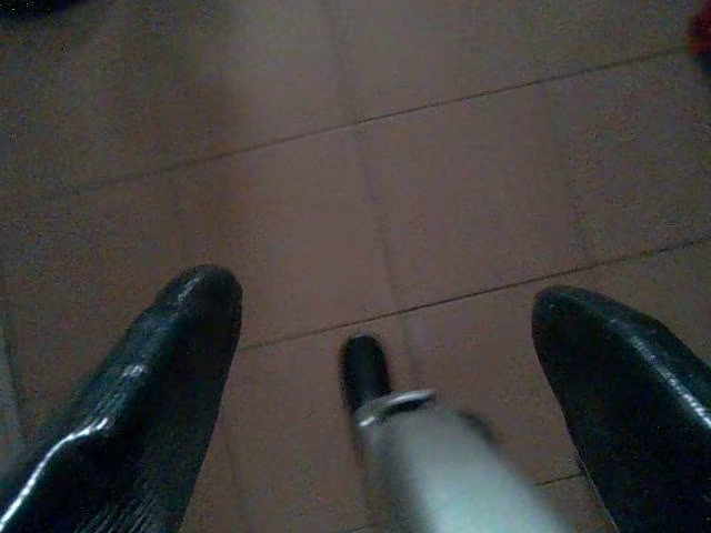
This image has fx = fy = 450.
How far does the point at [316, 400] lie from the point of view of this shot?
Maybe 67.8 cm.
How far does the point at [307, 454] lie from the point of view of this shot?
Maybe 67.1 cm.
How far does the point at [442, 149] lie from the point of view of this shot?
Maybe 69.1 cm.
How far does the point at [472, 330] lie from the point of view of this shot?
Maybe 66.5 cm.
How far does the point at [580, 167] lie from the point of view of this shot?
Maybe 68.4 cm.
